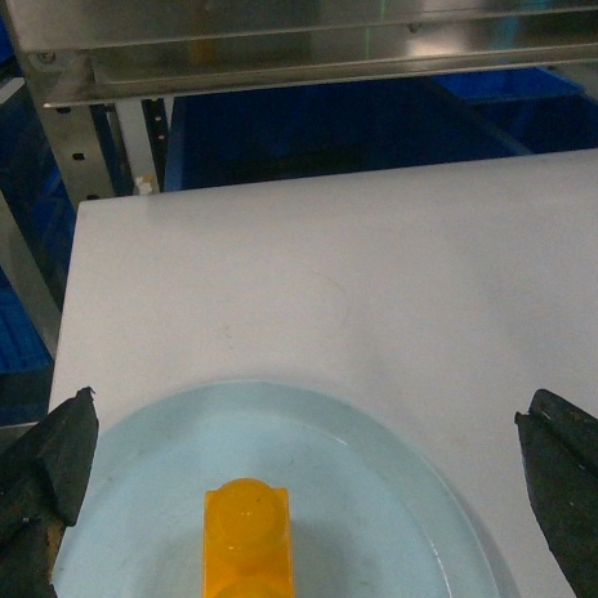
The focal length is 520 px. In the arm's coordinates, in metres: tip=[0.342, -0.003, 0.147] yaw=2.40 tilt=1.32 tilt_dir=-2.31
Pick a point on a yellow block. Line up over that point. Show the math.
Yellow block: at (248, 544)
Spot straight below the gripper: (302, 577)
Error right in the picture ≈ -0.017 m
Error up in the picture ≈ 0.006 m
Picture right, in the arm's axes = (cos(yaw), sin(yaw)) = (cos(2.40), sin(2.40)) = (-0.737, 0.675)
Picture up, in the arm's axes = (-sin(yaw), cos(yaw)) = (-0.675, -0.737)
Move = error right * picture right + error up * picture up = -0.017 * (-0.737, 0.675) + 0.006 * (-0.675, -0.737) = (0.008, -0.016) m
Goal = tip + move = (0.342, -0.003) + (0.008, -0.016) = (0.350, -0.019) m
Distance to move = sqrt(0.008^2 + (-0.016)^2) = 0.018 m
Lined up to begin with (within 0.02 m)? 0.018 < 0.02, so yes
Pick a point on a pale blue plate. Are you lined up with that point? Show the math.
Pale blue plate: at (404, 450)
Spot straight below the gripper: (302, 577)
Error right in the picture ≈ 0.050 m
Error up in the picture ≈ 0.059 m
Picture right, in the arm's axes = (cos(yaw), sin(yaw)) = (cos(2.40), sin(2.40)) = (-0.737, 0.675)
Picture up, in the arm's axes = (-sin(yaw), cos(yaw)) = (-0.675, -0.737)
Move = error right * picture right + error up * picture up = 0.050 * (-0.737, 0.675) + 0.059 * (-0.675, -0.737) = (-0.077, -0.010) m
Goal = tip + move = (0.342, -0.003) + (-0.077, -0.010) = (0.265, -0.013) m
Distance to move = sqrt((-0.077)^2 + (-0.010)^2) = 0.078 m
Lined up (within 0.02 m)? 0.078 >= 0.02, so no
